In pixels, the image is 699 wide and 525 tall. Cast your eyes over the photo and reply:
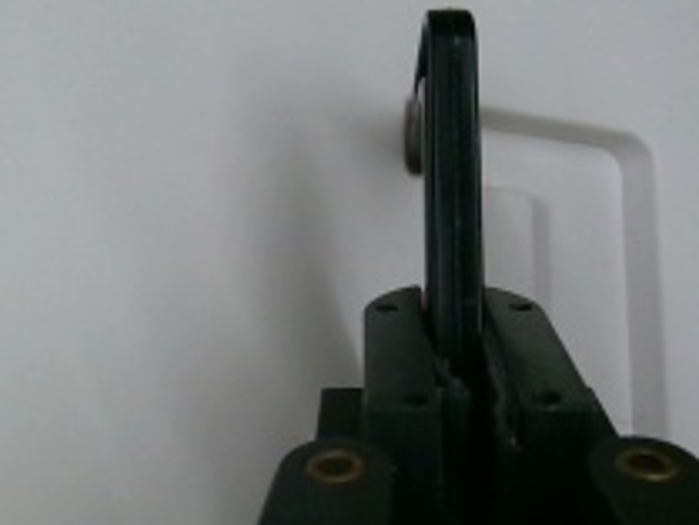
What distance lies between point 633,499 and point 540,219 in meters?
0.15

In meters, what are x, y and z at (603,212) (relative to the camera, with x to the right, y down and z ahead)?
(0.076, -0.015, 0.215)

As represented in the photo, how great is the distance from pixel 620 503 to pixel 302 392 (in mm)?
115

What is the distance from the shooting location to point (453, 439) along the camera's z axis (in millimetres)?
84

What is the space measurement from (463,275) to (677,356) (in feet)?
0.45

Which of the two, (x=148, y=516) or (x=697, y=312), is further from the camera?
(x=697, y=312)

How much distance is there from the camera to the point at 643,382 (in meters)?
0.20

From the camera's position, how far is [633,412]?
0.20 m

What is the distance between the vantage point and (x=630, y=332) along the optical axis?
20.6cm

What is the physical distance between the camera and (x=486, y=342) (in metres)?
0.09

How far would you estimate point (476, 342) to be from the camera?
0.304 feet

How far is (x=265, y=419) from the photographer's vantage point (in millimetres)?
168

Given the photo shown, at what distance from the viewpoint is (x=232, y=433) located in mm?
165

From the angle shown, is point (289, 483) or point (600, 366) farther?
point (600, 366)

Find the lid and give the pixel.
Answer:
(148, 232)

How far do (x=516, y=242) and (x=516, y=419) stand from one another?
0.14 m

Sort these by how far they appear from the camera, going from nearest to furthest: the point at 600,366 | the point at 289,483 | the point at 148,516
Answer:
the point at 289,483
the point at 148,516
the point at 600,366

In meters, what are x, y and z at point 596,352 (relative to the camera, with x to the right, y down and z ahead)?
(0.070, 0.026, 0.201)
